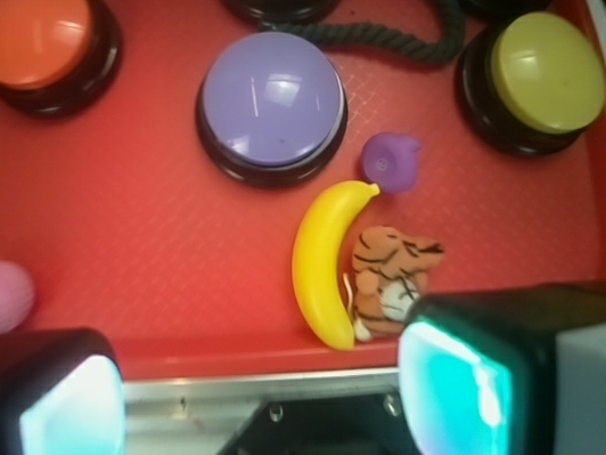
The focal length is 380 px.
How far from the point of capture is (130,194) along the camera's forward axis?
0.211m

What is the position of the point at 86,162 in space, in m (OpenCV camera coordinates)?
(-0.129, -0.039, 0.210)

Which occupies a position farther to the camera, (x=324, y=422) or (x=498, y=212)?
(x=498, y=212)

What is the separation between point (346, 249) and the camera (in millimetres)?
217

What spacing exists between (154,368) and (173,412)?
27 mm

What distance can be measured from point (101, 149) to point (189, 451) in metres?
0.181

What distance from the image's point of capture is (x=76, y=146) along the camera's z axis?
0.690ft

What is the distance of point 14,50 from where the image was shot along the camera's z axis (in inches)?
7.14

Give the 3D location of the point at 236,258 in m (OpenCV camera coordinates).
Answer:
(-0.038, 0.018, 0.215)

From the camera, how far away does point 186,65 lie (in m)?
0.221

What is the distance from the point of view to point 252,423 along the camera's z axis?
19.3 centimetres

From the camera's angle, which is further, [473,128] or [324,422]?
[473,128]

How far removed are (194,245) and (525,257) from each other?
19.7 cm

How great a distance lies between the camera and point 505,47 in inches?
8.08

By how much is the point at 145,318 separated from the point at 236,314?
5.2cm

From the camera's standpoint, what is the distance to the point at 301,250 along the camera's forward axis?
0.656 ft

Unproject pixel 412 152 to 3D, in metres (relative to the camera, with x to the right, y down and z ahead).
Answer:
(0.057, -0.039, 0.199)

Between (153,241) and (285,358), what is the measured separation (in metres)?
0.100

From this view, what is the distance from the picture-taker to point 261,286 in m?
0.215

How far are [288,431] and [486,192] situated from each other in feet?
0.581
